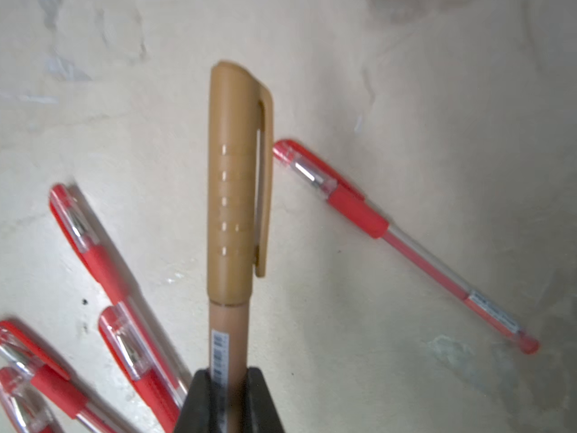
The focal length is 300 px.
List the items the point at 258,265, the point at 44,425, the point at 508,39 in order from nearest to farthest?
the point at 258,265
the point at 44,425
the point at 508,39

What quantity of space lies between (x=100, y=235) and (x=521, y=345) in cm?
21.2

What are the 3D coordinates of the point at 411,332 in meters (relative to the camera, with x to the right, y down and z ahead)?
(0.059, 0.054, 0.167)

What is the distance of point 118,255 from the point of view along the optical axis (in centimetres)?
14.8

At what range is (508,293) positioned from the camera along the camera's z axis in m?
0.17

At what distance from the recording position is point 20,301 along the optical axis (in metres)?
0.14

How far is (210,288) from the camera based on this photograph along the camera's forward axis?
0.256 feet

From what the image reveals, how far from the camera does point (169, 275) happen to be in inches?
5.97

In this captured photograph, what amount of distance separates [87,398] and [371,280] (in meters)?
0.16

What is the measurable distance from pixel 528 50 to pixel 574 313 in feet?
0.40

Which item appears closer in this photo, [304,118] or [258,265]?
[258,265]

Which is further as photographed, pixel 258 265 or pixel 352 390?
pixel 352 390

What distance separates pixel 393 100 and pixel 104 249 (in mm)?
165

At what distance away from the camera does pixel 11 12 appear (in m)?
0.14

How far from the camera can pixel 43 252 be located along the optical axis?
14.3 cm

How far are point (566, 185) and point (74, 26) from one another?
263 millimetres

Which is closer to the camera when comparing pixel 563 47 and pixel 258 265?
pixel 258 265

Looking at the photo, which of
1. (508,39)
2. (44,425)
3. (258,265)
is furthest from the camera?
(508,39)

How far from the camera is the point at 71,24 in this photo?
0.15 m

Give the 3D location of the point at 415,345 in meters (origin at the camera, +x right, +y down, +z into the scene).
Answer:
(0.061, 0.060, 0.167)

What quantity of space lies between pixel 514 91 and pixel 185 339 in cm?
20.1

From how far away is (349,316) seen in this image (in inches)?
6.41

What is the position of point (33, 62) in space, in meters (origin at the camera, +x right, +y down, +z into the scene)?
(-0.140, -0.080, 0.143)
